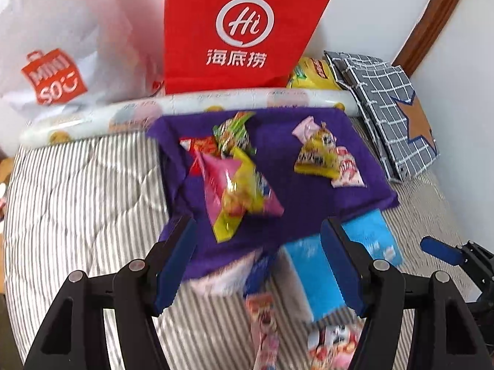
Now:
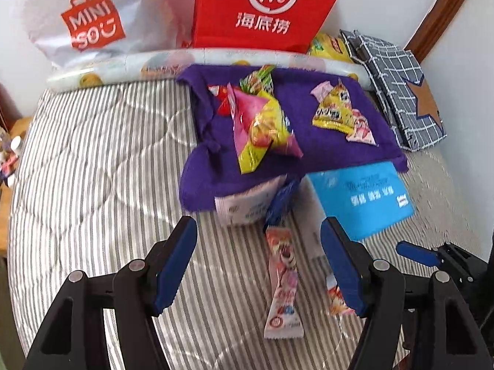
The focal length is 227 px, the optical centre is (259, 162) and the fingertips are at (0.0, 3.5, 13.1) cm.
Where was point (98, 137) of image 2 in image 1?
[74, 201]
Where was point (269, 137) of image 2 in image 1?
[243, 207]
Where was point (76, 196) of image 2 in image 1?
[62, 265]
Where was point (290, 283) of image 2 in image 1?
[271, 346]
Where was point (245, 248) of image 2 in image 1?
[227, 314]
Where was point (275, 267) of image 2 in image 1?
[257, 332]
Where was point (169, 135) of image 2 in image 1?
[142, 199]
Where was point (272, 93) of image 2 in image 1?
[247, 145]
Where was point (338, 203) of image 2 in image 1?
[316, 274]
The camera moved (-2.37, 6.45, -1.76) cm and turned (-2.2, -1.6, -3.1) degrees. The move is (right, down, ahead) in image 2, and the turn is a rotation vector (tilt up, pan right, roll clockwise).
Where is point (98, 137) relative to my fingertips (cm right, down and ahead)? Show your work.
Same point in image 1: (74, 201)
Lens distortion: too large to triangulate
Estimated depth: about 24.7 cm
Right of the camera: about -21.5 cm
Down from the camera: about -3.4 cm
From the fingertips = (right, down, depth) - fingertips = (-21.5, -3.4, 24.7) - (0.0, 3.5, 13.1) = (-21.5, -6.9, 11.6) cm
Between the fingers? no
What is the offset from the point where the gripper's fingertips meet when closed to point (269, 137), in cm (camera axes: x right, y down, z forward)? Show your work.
Same point in image 1: (243, 207)
Lens distortion: small
Without the rotation = (243, 207) rotated by (2.2, 1.6, 3.1) degrees = (247, 197)
Parallax in y = 197 - 137 = 60 px
Pixels from centre = 197 - 162 = 35 px
Depth = (focal length * move down - pixels from centre * move ahead) / parallax = (227 * 6.45 - 35 * (-1.76)) / 60 = (1464.15 - (-61.6)) / 60 = 1525.75 / 60 = 25.4 cm
Right of the camera = (x - centre x) * depth / focal length = (269 - 259) * 25.4 / 227 = 1.1 cm
Down from the camera = (y - centre y) * depth / focal length = (137 - 162) * 25.4 / 227 = -2.8 cm
From the fingertips = (right, down, depth) - fingertips = (1.1, -2.8, 25.4) - (0.0, 3.5, 13.1) = (1.1, -6.3, 12.3) cm
Between the fingers? no
